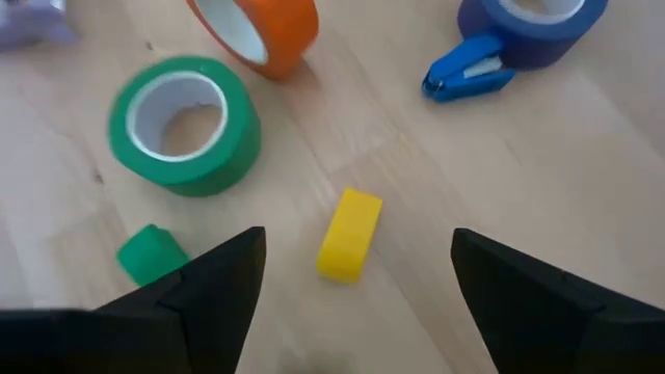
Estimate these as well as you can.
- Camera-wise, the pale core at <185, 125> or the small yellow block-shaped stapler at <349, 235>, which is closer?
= small yellow block-shaped stapler
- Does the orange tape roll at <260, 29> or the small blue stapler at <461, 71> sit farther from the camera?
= small blue stapler
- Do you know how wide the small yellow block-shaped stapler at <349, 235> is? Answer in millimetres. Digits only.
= 18
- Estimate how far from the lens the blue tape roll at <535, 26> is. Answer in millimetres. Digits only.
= 153
